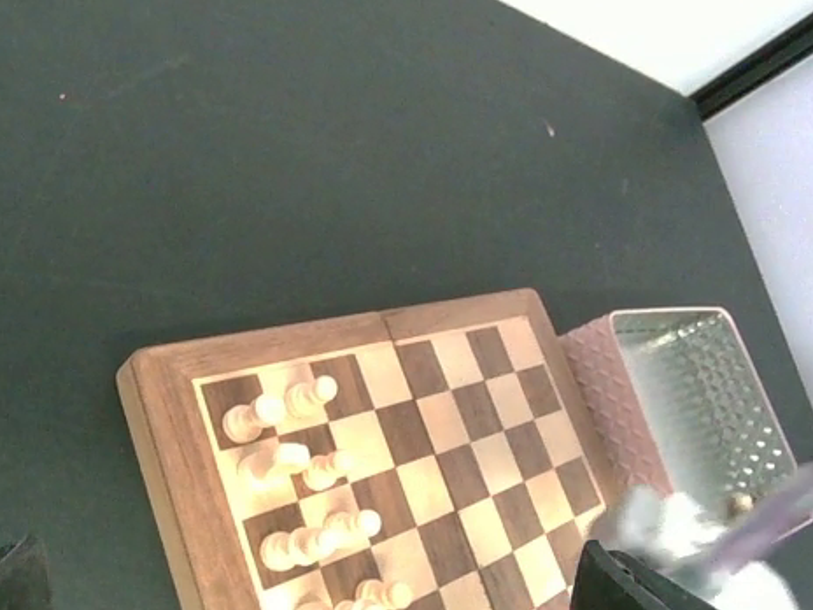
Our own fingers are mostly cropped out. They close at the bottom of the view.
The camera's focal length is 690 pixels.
The board at 458,412: nearer than 10 cm to the end effector's fingertips?
Answer:
no
The pale pawn at 244,421: nearer than 35 cm to the end effector's fingertips?
Answer:
yes
